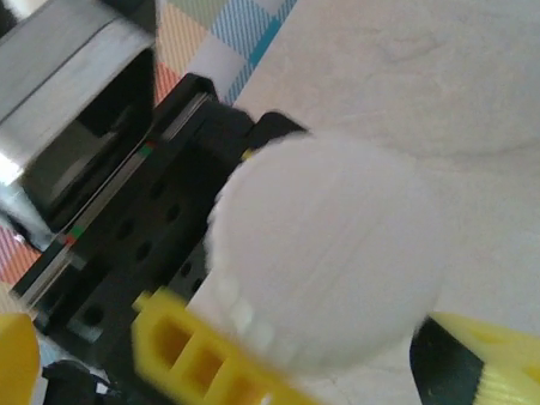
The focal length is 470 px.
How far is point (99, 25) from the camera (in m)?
0.093
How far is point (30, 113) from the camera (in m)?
0.084
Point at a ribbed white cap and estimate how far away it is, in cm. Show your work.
Location: (331, 245)
Edge pixels: (288, 368), (360, 142)
Size in pixels = √((360 − 288)² + (368 − 142)²) = 237 px
True size ≈ 4.2 cm
Depth = focal length × true size ÷ size in pixels = 470 × 4.2 ÷ 237 = 8.3 cm
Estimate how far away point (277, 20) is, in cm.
81.5
